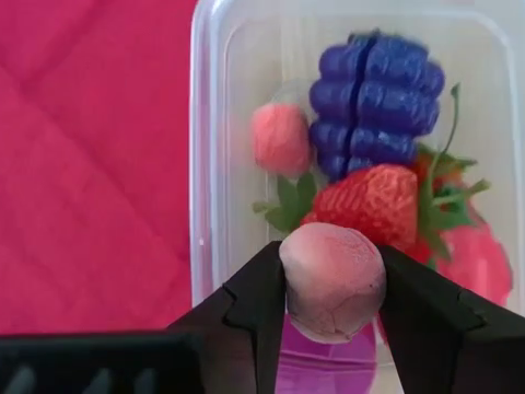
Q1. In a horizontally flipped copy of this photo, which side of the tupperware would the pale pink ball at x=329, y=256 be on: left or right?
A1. Right.

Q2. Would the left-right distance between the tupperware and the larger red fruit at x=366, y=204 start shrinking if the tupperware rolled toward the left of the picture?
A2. Yes.

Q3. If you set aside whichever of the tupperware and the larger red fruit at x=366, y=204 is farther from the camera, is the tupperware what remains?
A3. No.

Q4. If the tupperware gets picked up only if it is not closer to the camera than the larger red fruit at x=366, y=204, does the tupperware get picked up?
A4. Yes.

